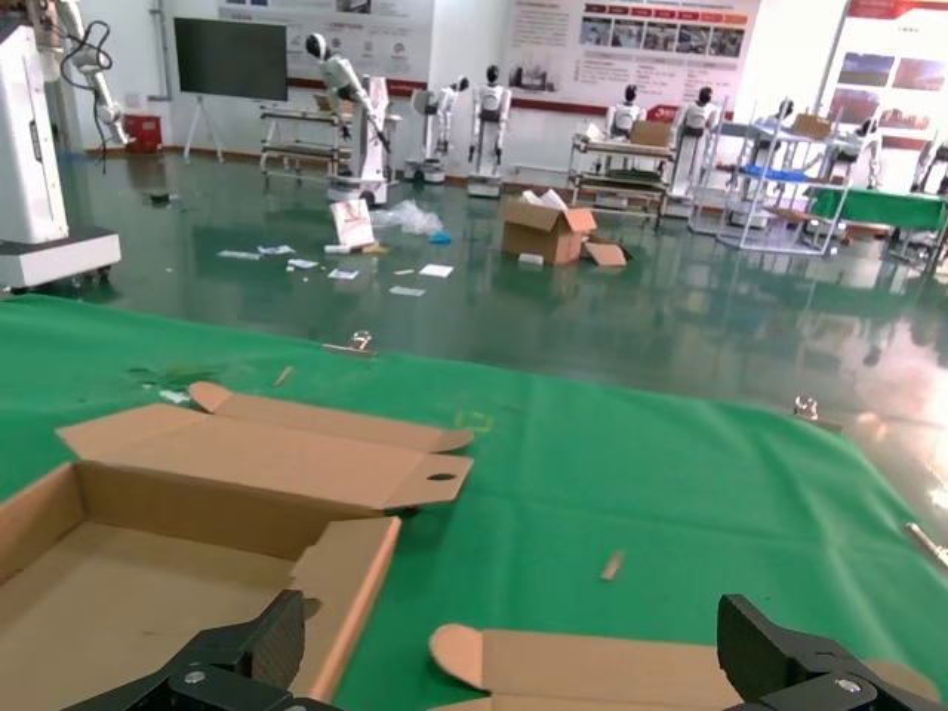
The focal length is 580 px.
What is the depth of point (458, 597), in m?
0.410
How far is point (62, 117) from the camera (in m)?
4.835
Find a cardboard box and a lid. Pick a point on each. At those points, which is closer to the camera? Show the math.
Cardboard box: at (531, 670), depth: about 35.6 cm
Lid: at (225, 403), depth: about 61.9 cm
Compare the depths: 35.6 < 61.9
Answer: cardboard box
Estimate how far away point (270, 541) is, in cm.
42.4
